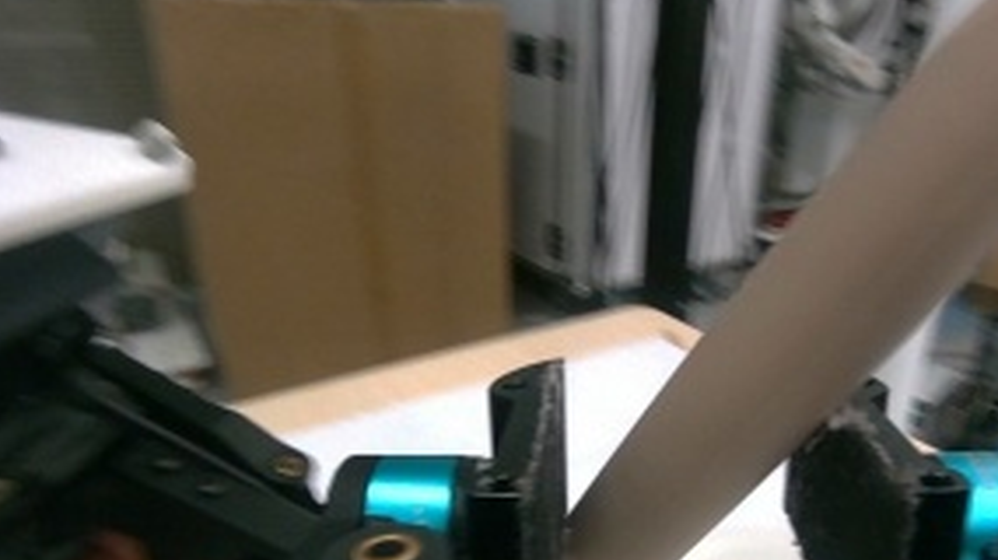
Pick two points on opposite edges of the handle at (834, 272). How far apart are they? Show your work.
True size ≈ 1.6 cm
Edge pixels: (789, 232), (904, 335)
Apparent size = √((904 - 789)² + (335 - 232)²) = 154 px
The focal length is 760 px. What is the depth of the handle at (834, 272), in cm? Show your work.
Distance from the camera = focal length · true size / apparent size = 760 · 1.6 / 154 = 7.9 cm
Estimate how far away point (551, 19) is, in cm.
201.9
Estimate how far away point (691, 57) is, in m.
1.31
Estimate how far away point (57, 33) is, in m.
1.93
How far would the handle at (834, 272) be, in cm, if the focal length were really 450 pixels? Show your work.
Distance from the camera = focal length · true size / apparent size = 450 · 1.6 / 154 = 4.7 cm
